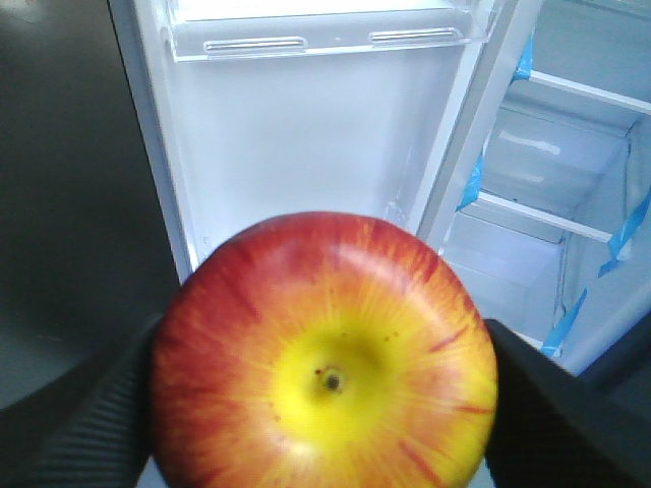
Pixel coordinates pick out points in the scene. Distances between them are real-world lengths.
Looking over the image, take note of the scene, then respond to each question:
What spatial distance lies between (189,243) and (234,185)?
8.7cm

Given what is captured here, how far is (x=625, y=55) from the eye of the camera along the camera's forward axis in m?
0.945

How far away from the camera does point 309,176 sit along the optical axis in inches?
23.78

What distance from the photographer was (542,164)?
1.166 meters

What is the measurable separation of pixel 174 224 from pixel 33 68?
112.5 centimetres

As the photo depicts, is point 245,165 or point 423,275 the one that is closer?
point 423,275

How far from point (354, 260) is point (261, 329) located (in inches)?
0.86

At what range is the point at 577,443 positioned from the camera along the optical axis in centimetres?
7.5

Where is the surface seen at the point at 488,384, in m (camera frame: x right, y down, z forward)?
(0.031, 0.030, 0.095)

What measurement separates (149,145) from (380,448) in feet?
1.563

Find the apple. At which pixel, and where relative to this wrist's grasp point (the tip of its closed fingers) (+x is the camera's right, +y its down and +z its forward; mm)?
[326, 347], offset (1, -7, -25)

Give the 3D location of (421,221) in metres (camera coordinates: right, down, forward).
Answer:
(0.143, -0.006, 0.717)

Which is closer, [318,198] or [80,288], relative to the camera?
[318,198]

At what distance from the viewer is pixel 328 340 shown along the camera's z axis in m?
0.095

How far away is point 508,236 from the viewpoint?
1246 millimetres

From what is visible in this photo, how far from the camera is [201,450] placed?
66 mm

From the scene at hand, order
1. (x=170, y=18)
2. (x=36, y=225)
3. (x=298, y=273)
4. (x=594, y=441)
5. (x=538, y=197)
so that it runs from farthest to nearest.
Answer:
(x=36, y=225) > (x=538, y=197) > (x=170, y=18) > (x=298, y=273) > (x=594, y=441)

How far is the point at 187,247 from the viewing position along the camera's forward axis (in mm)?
603
